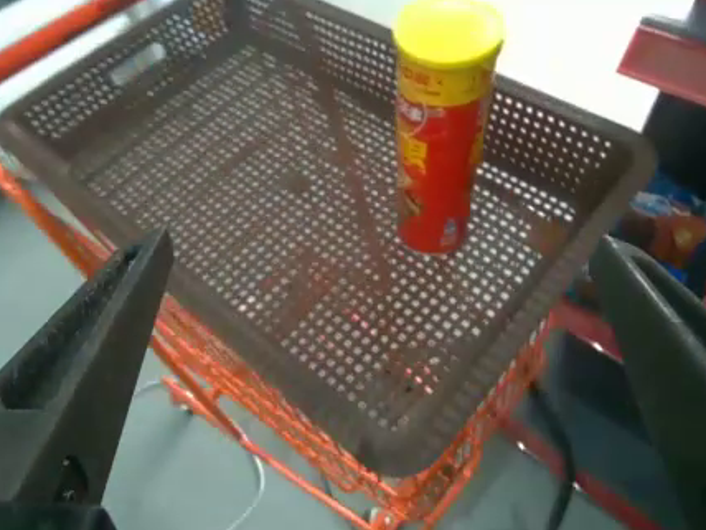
> the depth at the spot at [391, 210]? Answer in a sentence.
The spot at [391, 210] is at a depth of 526 millimeters.
> Work out which of the spot at [439, 423] and the spot at [665, 238] is closer to the camera. Answer in a sentence.
Of the spot at [439, 423] and the spot at [665, 238], nearest the camera position is the spot at [439, 423].
> distance camera the spot at [419, 390]
Answer in a sentence.
The spot at [419, 390] is at a depth of 427 millimeters.
> The spot at [698, 279] or the spot at [9, 459], farther from camera? Answer in a sentence.
Measured from the camera, the farther of the spot at [698, 279] and the spot at [9, 459] is the spot at [698, 279].
> Distance of the spot at [591, 319] from the lens? Answer in a sentence.
The range from the camera to the spot at [591, 319] is 797 millimeters.
> Please compute the straight-line distance between the spot at [439, 423] and the spot at [391, 210]. Answer in a sentence.
Measured in 3D, the distance from the spot at [439, 423] to the spot at [391, 210] is 247 millimeters.
> How far from the spot at [665, 238] is the spot at [698, 279]? Answer in a sentence.
The spot at [698, 279] and the spot at [665, 238] are 70 millimeters apart.
> Between the spot at [419, 390] and the spot at [591, 319], what's the distance? Answer in a sentence.
The 3D distance between the spot at [419, 390] and the spot at [591, 319] comes to 475 millimeters.
